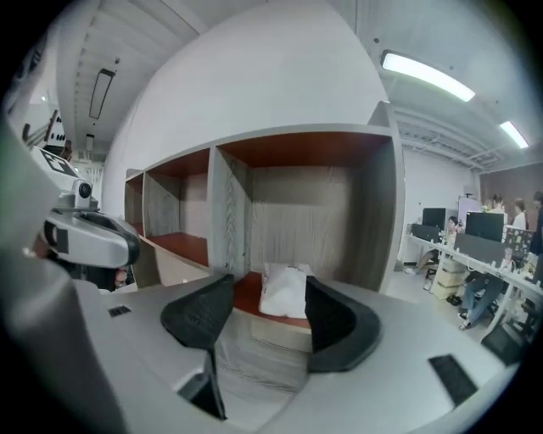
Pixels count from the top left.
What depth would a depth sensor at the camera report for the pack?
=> 0.176 metres
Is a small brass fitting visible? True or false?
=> false
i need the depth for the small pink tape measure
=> I can't spot any small pink tape measure.
